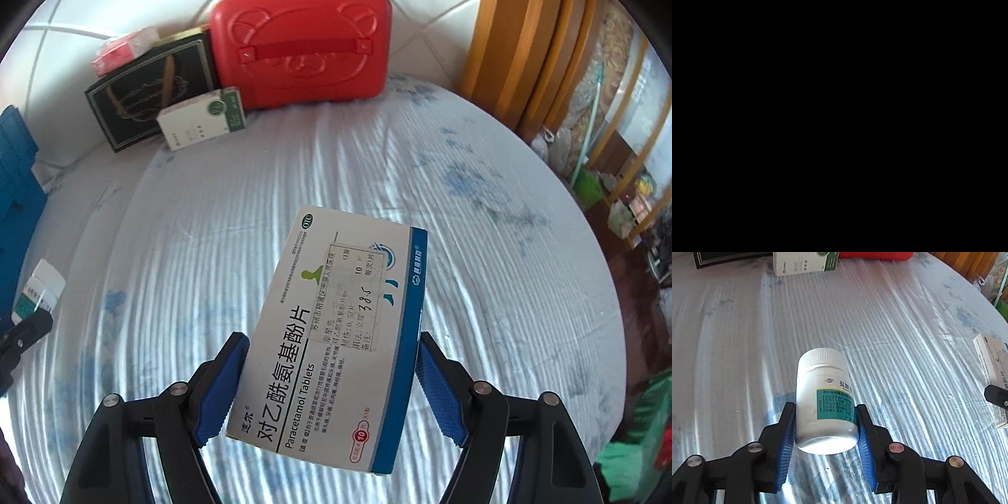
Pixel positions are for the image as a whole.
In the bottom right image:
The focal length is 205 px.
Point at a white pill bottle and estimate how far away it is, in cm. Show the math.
Pixel: (824, 398)
Endpoints: (796, 400), (853, 401)
Apparent size = √((853 - 796)² + (401 - 400)²) = 57 px
Physical size ≈ 3.1 cm
Distance from the camera = focal length · physical size / apparent size = 205 · 3.1 / 57 = 11.1 cm
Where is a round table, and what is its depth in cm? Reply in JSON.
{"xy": [691, 348], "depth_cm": 26.9}
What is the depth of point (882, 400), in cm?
27.0
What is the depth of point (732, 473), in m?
0.061
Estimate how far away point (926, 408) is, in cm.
27.1
